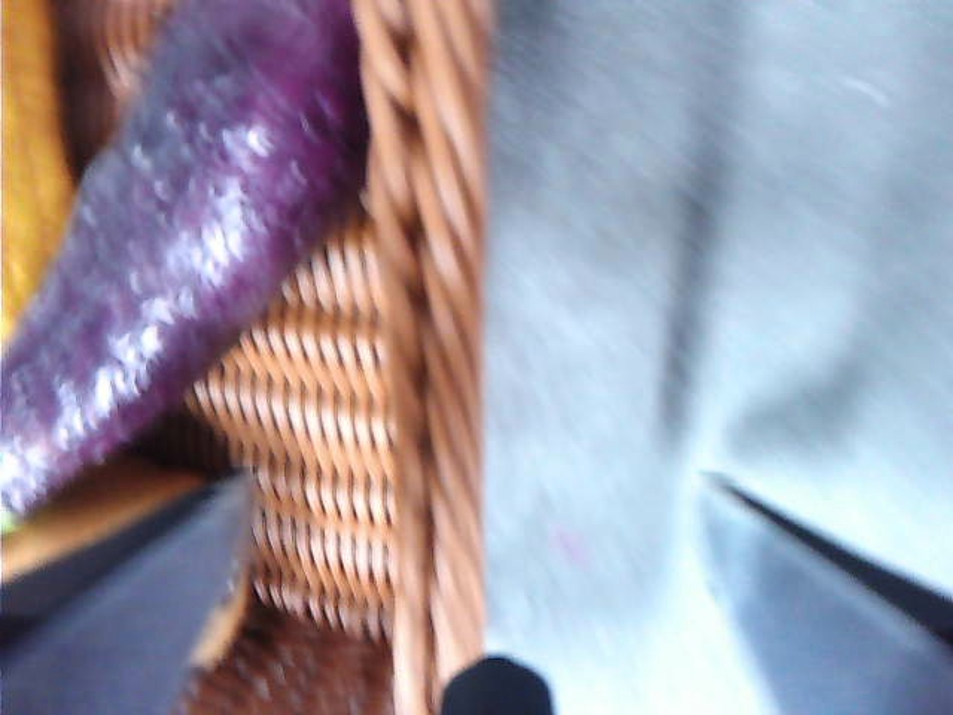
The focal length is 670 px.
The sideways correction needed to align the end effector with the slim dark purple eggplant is 6.0cm to the left.
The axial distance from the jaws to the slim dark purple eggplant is 0.9cm.
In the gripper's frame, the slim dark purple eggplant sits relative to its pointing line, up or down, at 4.5cm up.
